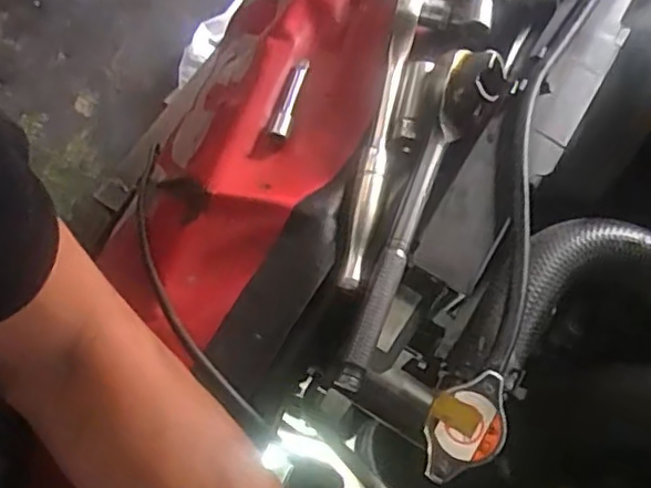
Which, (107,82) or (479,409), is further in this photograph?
(107,82)

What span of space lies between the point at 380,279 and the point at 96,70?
1436mm

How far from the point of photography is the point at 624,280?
19.65 inches

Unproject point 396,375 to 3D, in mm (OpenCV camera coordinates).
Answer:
(45, 83, 422)

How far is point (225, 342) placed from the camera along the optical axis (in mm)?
433

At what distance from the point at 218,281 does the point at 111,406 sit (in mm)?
138

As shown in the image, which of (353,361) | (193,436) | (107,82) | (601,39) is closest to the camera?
(193,436)

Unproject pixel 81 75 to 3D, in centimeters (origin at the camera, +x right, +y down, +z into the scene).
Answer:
(-59.6, -41.1, 164.3)

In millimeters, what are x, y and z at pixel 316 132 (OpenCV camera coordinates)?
(-7, -85, 512)

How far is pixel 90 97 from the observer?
1626 millimetres

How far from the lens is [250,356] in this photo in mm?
430

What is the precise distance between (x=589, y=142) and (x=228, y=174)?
0.880 feet

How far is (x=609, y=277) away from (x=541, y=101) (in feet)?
0.468

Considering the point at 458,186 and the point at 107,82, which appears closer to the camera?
the point at 458,186

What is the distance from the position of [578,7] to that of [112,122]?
4.335ft

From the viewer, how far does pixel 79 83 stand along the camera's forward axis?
1638 millimetres

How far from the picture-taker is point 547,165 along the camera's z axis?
1.486ft

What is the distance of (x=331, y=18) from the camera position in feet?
1.782

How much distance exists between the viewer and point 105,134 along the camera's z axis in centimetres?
158.5

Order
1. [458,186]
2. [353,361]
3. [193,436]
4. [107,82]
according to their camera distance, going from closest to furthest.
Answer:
[193,436] < [353,361] < [458,186] < [107,82]

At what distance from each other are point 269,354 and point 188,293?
0.253 feet

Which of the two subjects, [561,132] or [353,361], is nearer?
[353,361]

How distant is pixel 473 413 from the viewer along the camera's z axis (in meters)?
0.368
